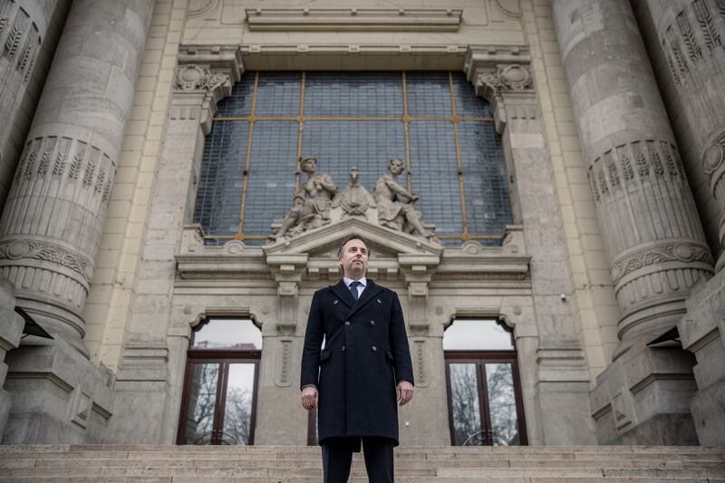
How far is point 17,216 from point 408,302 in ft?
27.4

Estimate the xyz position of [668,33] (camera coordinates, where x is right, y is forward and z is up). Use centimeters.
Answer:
(573, 1234, 391)

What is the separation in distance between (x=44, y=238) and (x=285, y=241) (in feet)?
16.2

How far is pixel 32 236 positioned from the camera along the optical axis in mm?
12930

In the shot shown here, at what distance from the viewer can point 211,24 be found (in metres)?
19.6

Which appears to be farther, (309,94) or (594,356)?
(309,94)

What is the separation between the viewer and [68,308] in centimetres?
1270

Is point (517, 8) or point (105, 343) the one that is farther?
point (517, 8)

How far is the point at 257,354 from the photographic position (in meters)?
14.8

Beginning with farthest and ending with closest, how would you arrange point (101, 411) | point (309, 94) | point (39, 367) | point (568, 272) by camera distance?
point (309, 94)
point (568, 272)
point (101, 411)
point (39, 367)

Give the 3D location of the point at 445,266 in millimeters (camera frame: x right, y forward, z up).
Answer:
(1924, 15281, -589)

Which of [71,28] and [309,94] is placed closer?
[71,28]

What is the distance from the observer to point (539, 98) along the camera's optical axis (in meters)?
17.9

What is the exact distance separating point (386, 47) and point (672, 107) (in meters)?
7.93

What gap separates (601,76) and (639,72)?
2.80 ft

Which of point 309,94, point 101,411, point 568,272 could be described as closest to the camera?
point 101,411

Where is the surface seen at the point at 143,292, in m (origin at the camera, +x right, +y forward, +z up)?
(-4.99, 15.02, -1.16)

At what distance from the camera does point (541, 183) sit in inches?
654

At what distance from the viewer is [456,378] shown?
14.6 metres

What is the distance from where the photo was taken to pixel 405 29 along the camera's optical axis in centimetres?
1953

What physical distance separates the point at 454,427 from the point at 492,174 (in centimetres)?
706

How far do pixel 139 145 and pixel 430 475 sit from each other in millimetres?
12446

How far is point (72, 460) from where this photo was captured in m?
7.88
